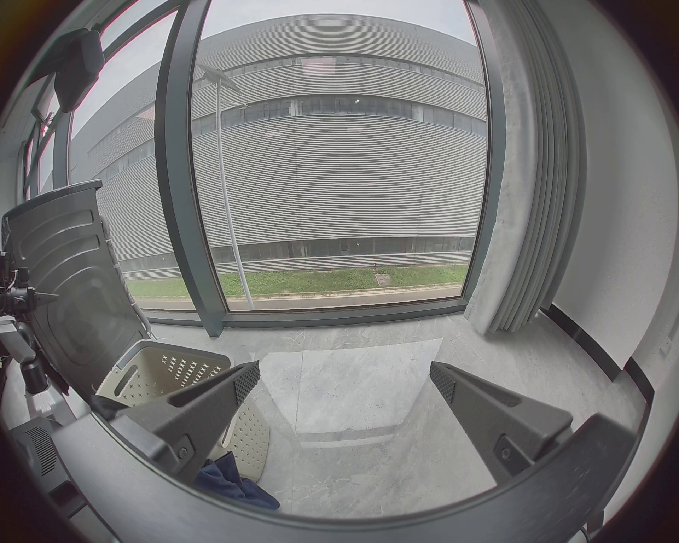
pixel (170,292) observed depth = 0.86 meters.
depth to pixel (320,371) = 0.69 meters.
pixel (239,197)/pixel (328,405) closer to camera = Pixel (328,405).
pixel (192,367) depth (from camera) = 0.37 meters.
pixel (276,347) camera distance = 0.80 meters.
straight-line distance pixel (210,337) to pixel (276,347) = 0.39 meters.
